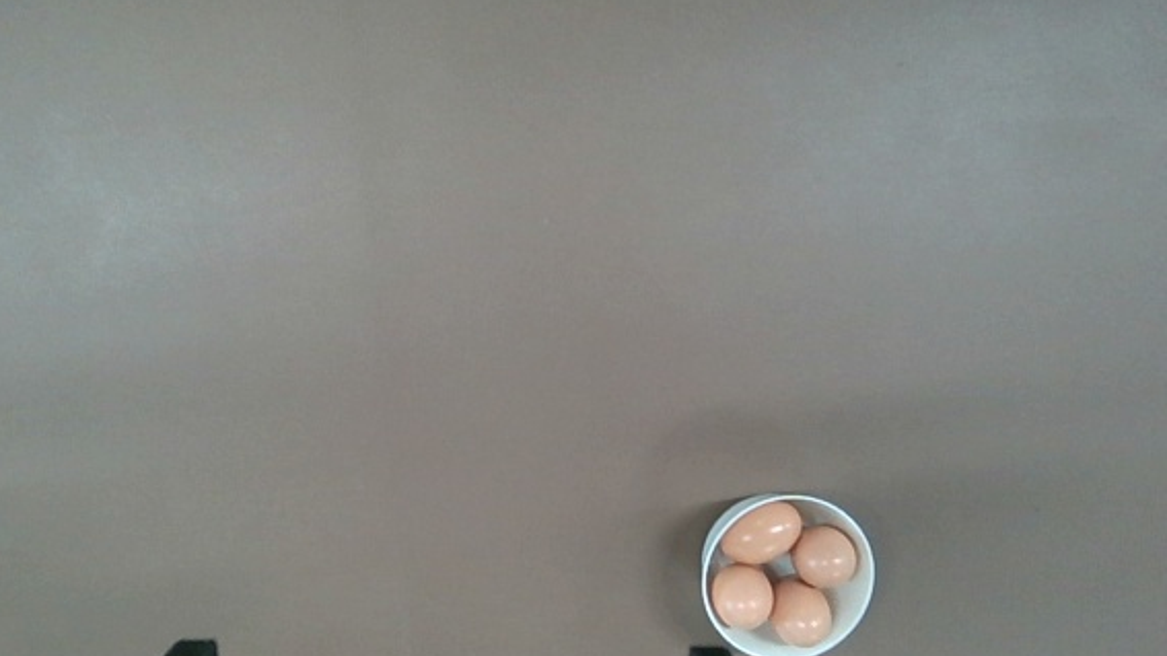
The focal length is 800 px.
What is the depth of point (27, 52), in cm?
52.8
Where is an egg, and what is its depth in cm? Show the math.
Position in the image: (739, 591)
Edge pixels: (741, 566), (741, 628)
Apparent size = 628 - 566 = 62 px
Real size ~ 4.0 cm
Distance from the camera = focal length * real size / apparent size = 800 * 4.0 / 62 = 51.6 cm
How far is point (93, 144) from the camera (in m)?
0.536
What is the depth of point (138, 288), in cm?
54.9
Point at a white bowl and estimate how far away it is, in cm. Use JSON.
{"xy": [849, 597], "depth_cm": 55.0}
